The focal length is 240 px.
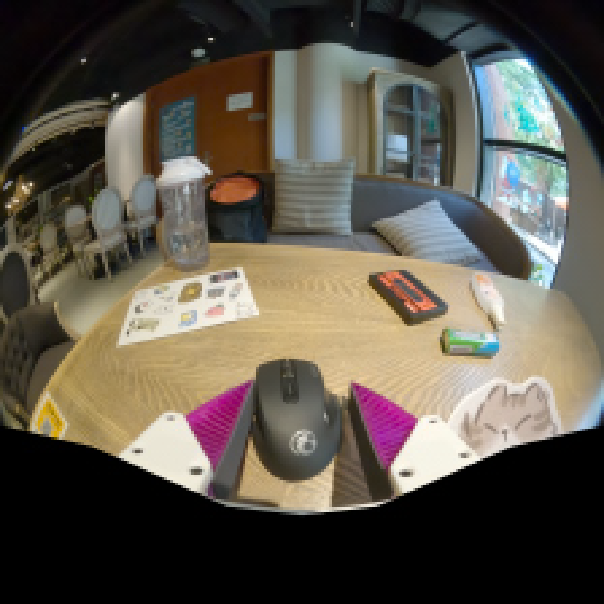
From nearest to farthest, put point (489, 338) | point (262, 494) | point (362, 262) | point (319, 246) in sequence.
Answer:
point (262, 494), point (489, 338), point (362, 262), point (319, 246)

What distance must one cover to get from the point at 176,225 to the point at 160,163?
10.716 ft

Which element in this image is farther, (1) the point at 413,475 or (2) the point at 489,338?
(2) the point at 489,338

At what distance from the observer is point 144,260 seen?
250.4cm

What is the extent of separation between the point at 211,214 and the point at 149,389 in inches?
42.64

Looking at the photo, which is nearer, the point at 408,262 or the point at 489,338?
the point at 489,338

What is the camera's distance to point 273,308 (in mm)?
337

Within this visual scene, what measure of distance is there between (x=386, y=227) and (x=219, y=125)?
251.2 cm

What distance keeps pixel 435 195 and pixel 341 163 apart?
59.2 cm

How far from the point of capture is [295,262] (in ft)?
1.512

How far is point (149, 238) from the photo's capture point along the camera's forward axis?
10.166 ft

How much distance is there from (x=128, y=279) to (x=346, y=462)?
2.811m

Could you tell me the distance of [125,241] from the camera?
7.272 feet

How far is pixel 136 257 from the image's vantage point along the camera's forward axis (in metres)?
2.622

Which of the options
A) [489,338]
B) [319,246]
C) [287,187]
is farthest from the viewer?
[287,187]

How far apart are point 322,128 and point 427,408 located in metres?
2.611

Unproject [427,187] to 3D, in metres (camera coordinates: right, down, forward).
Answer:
(0.747, -0.680, 1.146)

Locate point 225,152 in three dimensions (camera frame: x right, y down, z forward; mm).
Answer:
(-956, -1840, 2380)

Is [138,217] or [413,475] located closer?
[413,475]

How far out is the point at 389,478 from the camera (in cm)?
6.3

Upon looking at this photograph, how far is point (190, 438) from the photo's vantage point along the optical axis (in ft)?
0.268

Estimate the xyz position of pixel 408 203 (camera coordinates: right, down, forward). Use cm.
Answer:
(61.2, -56.3, 118.3)

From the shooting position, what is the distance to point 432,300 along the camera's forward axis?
1.048 ft
